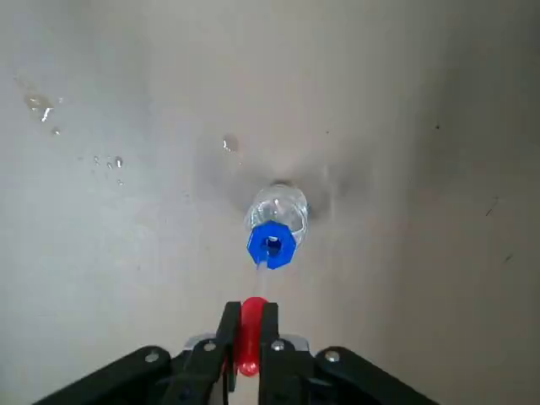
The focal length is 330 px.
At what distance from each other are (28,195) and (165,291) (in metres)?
0.194

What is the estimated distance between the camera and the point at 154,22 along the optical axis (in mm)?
312

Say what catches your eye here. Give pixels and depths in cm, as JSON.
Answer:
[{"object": "dropper bottle", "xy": [276, 221], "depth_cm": 24.8}, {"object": "red dropper", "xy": [251, 324], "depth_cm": 14.4}]

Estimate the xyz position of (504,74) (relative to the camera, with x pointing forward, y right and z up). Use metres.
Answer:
(0.290, 0.209, 0.116)

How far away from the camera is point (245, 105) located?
0.322 m

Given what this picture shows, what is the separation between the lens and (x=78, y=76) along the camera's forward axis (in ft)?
1.094

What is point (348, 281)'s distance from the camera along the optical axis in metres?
0.357

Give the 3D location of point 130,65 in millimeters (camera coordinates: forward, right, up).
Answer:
(325, -141, 139)

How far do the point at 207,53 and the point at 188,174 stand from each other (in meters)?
0.121

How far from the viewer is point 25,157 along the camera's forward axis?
1.191 feet

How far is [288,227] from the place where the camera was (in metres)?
0.249

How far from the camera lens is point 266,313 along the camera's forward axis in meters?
0.135

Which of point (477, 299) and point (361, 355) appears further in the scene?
point (361, 355)

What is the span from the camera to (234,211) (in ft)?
1.152

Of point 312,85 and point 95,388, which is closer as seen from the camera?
point 95,388

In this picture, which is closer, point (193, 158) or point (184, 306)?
point (193, 158)

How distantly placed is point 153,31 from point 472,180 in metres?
0.342

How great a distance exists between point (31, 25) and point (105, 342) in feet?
1.210
